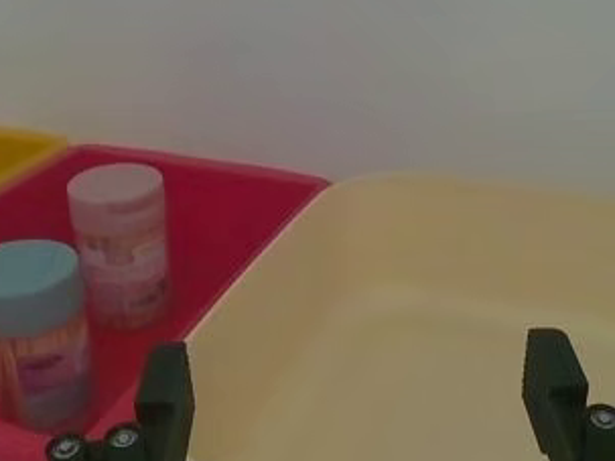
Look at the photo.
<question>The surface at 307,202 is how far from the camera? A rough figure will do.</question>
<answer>about 406 mm</answer>
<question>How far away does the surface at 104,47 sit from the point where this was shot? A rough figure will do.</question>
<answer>about 552 mm</answer>
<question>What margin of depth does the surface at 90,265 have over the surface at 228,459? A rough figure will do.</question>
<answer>about 79 mm</answer>
